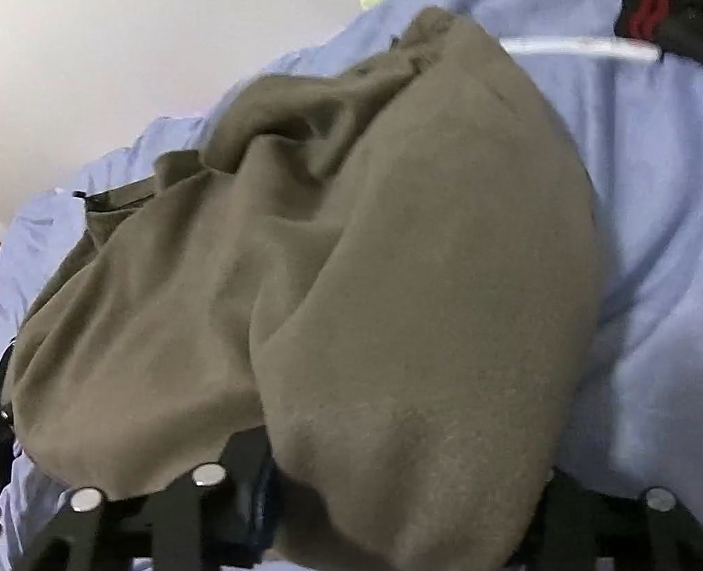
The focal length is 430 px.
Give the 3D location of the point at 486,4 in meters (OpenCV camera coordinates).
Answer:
(0.124, -0.268, 0.322)

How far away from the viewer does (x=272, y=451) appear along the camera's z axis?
3.49 inches

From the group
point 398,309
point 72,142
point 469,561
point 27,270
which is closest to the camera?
point 469,561

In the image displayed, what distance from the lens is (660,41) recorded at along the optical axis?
0.19 metres

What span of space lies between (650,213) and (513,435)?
0.402 feet

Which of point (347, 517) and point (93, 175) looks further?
point (93, 175)

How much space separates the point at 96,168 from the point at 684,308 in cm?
74.7

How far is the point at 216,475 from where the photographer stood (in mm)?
79

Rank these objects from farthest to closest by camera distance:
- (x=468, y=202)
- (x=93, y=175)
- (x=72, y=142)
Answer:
(x=72, y=142), (x=93, y=175), (x=468, y=202)

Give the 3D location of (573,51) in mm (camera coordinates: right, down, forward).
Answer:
(145, -157, 221)

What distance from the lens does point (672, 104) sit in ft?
0.52

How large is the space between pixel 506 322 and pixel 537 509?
4.5 cm

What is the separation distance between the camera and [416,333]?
0.319 feet

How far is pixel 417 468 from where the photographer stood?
78mm

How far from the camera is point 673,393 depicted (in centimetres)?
10.5

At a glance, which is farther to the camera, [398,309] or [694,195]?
[694,195]

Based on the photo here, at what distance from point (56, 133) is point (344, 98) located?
50.22 inches

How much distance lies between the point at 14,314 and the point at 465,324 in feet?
3.38

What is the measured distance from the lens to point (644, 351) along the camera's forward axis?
119 millimetres

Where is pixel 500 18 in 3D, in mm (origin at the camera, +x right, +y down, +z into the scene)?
(129, -239, 304)

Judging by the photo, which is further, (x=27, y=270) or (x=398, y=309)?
(x=27, y=270)

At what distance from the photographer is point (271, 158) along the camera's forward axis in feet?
0.85

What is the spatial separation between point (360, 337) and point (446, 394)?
2.4 centimetres
